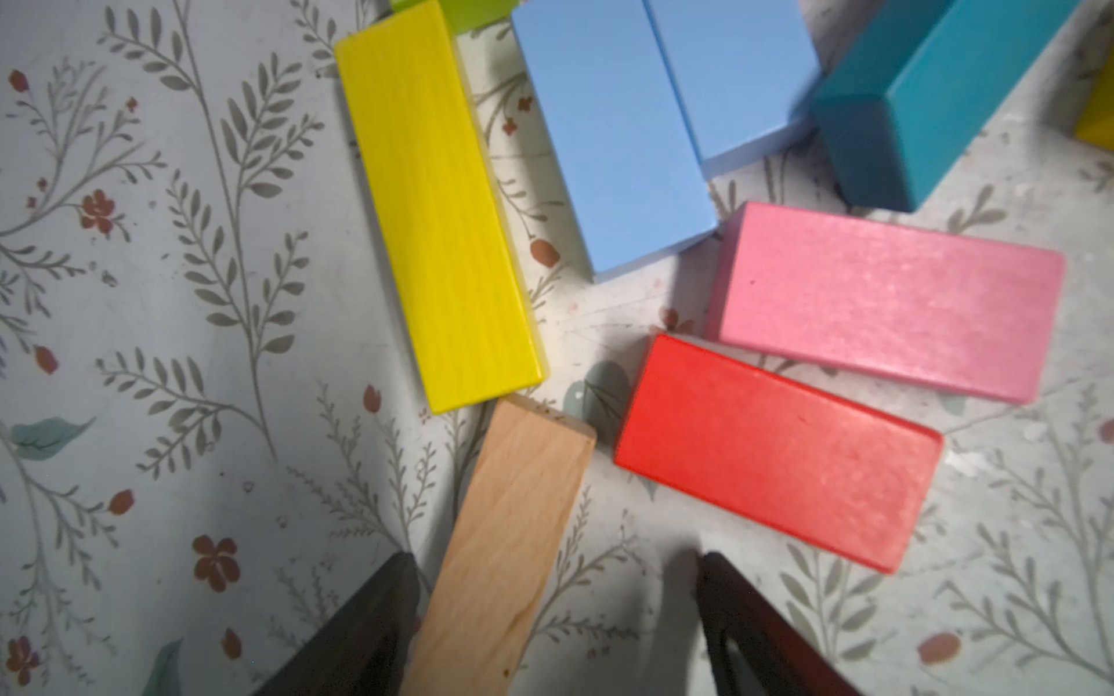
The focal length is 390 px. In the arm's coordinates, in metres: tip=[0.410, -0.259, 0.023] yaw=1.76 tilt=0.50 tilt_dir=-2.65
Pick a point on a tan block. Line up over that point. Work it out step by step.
Tan block: at (506, 542)
Going straight down, the gripper lands at: (556, 567)
Gap right in the image: about -0.011 m
Gap up in the image: about 0.008 m
Image right, in the arm's axes = (cos(yaw), sin(yaw)) = (cos(1.76), sin(1.76)) = (-0.188, 0.982)
Image up, in the arm's axes = (-sin(yaw), cos(yaw)) = (-0.982, -0.188)
Move = gap right * image right + gap up * image up = -0.011 * (-0.188, 0.982) + 0.008 * (-0.982, -0.188) = (-0.006, -0.012) m
Goal = tip + move = (0.410, -0.259) + (-0.006, -0.012) = (0.404, -0.271) m
Distance to move = sqrt((-0.006)^2 + (-0.012)^2) = 0.013 m
Lined up before moving (within 0.02 m)? 0.013 < 0.02, so yes
